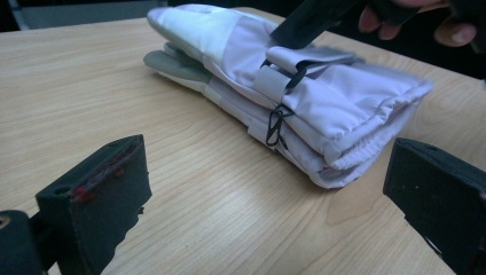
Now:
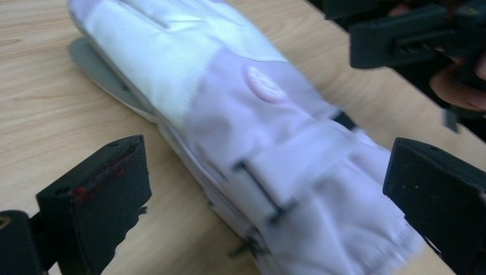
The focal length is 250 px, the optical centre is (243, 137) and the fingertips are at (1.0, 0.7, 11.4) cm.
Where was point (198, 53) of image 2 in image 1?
[230, 18]
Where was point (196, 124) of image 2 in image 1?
[232, 54]
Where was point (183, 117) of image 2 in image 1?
[223, 51]
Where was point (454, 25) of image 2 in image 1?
out of view
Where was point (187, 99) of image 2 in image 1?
[225, 41]
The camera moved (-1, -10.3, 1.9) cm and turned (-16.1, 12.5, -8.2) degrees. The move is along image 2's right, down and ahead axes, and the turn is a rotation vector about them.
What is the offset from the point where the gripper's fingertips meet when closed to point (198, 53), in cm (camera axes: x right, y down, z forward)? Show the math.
Same point in image 1: (230, 18)
Lens distortion: small
Corrected for the turn = (230, 18) rotated by (16.1, -12.5, 8.2) degrees = (192, -96)
Disparity in y = -96 - 53 = -149 px
Pixels from centre = -96 - 137 = -233 px
Depth = (focal length * move down - pixels from centre * move ahead) / disparity = (250 * (-10.3) - (-233) * 1.9) / (-149) = (-2575 - (-442.7)) / (-149) = -2132.3 / (-149) = 14.3 cm
Right of the camera = (x - centre x) * depth / focal length = (198 - 243) * 14.3 / 250 = -2.6 cm
Down from the camera = (y - centre y) * depth / focal length = (53 - 137) * 14.3 / 250 = -4.8 cm
From the fingertips = (right, down, depth) - fingertips = (-2.6, -4.8, 14.3) - (1.0, 0.7, 11.4) = (-3.6, -5.5, 2.9) cm
Is that point where the fingertips would close? no
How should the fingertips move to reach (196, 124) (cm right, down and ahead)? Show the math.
Same point in image 1: (232, 54)
Lens distortion: small
Corrected for the turn = (232, 54) rotated by (16.1, -12.5, 8.2) degrees = (190, -44)
Disparity in y = -44 - 124 = -168 px
Pixels from centre = -44 - 137 = -181 px
Depth = (focal length * move down - pixels from centre * move ahead) / disparity = (250 * (-10.3) - (-181) * 1.9) / (-168) = (-2575 - (-343.9)) / (-168) = -2231.1 / (-168) = 13.3 cm
Right of the camera = (x - centre x) * depth / focal length = (196 - 243) * 13.3 / 250 = -2.5 cm
Down from the camera = (y - centre y) * depth / focal length = (124 - 137) * 13.3 / 250 = -0.7 cm
From the fingertips = (right, down, depth) - fingertips = (-2.5, -0.7, 13.3) - (1.0, 0.7, 11.4) = (-3.5, -1.4, 1.9) cm
Is that point where the fingertips would close? no
